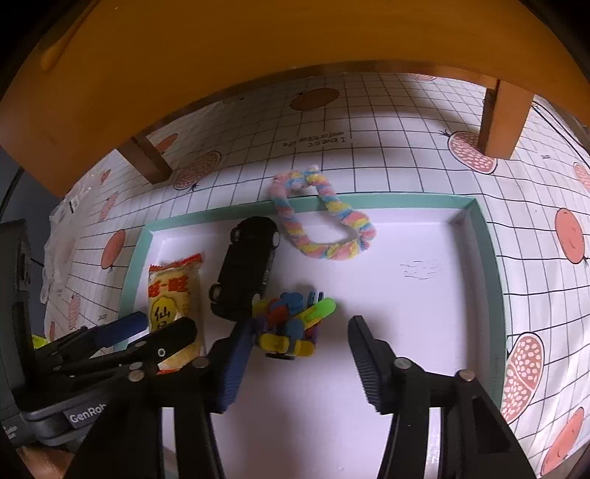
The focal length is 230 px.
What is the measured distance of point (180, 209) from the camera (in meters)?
0.226

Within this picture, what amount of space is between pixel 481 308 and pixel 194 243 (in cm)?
23.8

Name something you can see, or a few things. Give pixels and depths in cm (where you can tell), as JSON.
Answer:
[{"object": "black toy car", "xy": [247, 265], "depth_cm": 14.0}, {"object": "wooden stand", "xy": [221, 55]}, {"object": "colourful block toy", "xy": [291, 321], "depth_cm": 11.5}, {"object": "yellow snack packet", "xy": [173, 291], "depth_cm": 14.9}]

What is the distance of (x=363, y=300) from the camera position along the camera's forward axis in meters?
0.138

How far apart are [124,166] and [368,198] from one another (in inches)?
20.78

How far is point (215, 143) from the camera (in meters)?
0.267

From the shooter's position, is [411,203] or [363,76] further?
[363,76]

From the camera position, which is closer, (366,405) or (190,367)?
(190,367)

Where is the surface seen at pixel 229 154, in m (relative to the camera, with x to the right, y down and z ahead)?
(-0.083, -0.125, 0.243)

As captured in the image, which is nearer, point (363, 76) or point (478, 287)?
point (478, 287)

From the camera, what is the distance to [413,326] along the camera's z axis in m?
0.123

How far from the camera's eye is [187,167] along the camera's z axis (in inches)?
10.39

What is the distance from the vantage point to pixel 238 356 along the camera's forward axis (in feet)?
0.282

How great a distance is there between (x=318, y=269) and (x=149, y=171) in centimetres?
27.3

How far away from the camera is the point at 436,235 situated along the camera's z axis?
0.458 ft

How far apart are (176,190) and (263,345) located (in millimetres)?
232

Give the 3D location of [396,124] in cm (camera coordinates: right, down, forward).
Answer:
(10.6, -14.6, 19.7)

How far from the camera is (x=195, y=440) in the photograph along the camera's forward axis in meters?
0.040
